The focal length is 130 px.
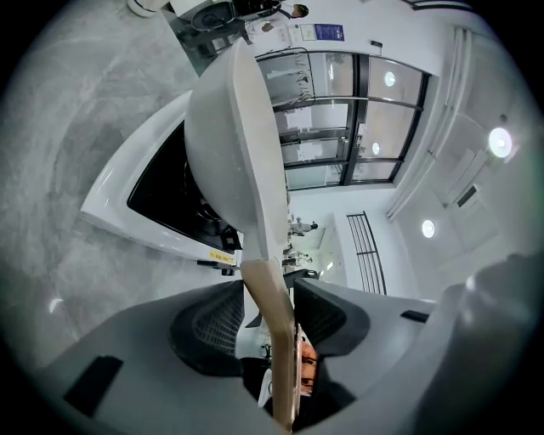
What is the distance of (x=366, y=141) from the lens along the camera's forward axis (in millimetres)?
2248

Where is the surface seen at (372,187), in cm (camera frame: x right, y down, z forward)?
(307.1, -87.1, 311.1)

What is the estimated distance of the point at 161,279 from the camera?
15.2 centimetres

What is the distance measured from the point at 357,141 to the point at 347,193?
1.477 m

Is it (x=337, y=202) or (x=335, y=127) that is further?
(x=337, y=202)

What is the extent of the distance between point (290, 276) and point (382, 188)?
12.907 feet

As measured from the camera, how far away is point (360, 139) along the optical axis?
2187mm

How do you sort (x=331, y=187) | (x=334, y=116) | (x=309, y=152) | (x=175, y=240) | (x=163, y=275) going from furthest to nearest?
(x=331, y=187) → (x=309, y=152) → (x=334, y=116) → (x=163, y=275) → (x=175, y=240)

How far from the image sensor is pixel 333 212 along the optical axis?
4.127 m

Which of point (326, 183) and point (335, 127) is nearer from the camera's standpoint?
point (335, 127)

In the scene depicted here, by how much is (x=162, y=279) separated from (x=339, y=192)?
3.903 m

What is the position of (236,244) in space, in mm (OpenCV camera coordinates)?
(-60, 53, 244)

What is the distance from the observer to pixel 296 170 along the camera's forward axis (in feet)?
10.343

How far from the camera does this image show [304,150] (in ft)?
8.777

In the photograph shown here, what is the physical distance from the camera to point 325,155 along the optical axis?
107.08 inches

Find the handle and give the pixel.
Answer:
(270, 305)

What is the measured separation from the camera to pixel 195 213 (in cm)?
16.5

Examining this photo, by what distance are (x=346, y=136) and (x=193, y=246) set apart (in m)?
3.283
